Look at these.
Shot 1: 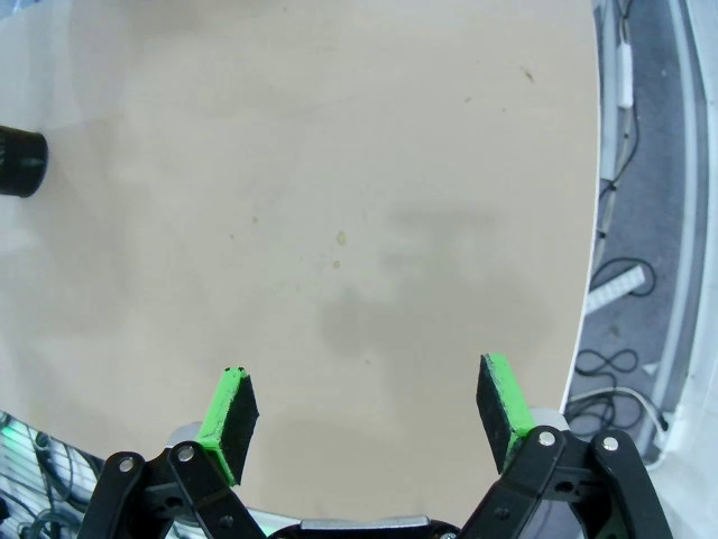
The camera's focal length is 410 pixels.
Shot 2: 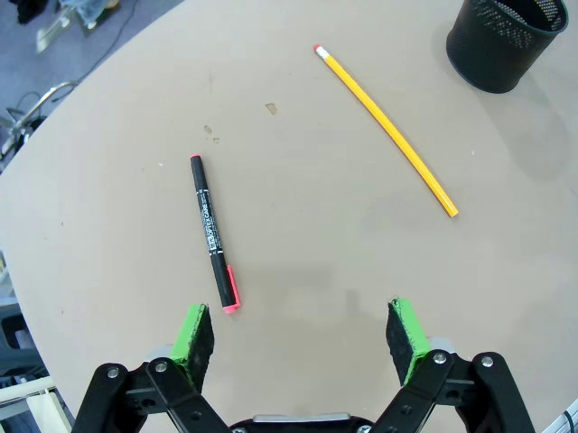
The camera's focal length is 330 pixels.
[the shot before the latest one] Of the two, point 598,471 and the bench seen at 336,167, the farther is the bench seen at 336,167.
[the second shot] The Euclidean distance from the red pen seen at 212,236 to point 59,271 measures 8 inches.
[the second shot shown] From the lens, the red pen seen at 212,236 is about 10 inches away.
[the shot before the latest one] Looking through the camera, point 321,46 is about 13 inches away.
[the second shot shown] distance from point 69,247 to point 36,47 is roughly 93 inches
